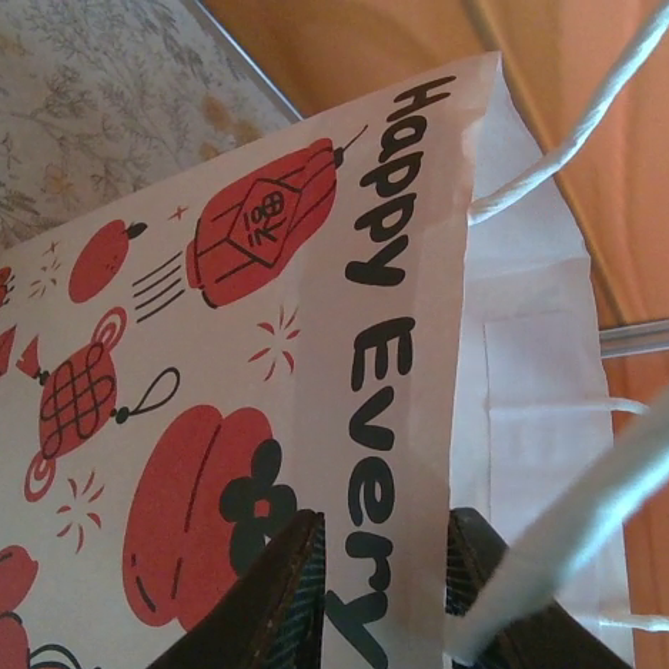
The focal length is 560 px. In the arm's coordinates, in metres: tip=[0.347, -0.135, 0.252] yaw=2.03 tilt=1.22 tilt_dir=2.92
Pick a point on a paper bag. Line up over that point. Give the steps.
Paper bag: pixel (217, 355)
Where the gripper would land: (384, 532)
Offset right in the picture ≈ 0.007 m, after correcting for the viewing angle (in raw pixels, the point is left of the landing spot)
Offset up in the picture ≈ 0.044 m
Picture right, in the arm's axes = (cos(yaw), sin(yaw)) = (cos(2.03), sin(2.03)) = (-0.443, 0.896)
Picture up, in the arm's axes = (-sin(yaw), cos(yaw)) = (-0.896, -0.443)
Move = offset right × picture right + offset up × picture up = 0.007 × (-0.443, 0.896) + 0.044 × (-0.896, -0.443) = (-0.043, -0.013) m
Target = tip + move = (0.347, -0.135) + (-0.043, -0.013) = (0.304, -0.148) m
Distance to move = √((-0.043)² + (-0.013)²) = 0.045 m
Lined up to begin with (within 0.02 m)? 0.045 ≥ 0.02, so no
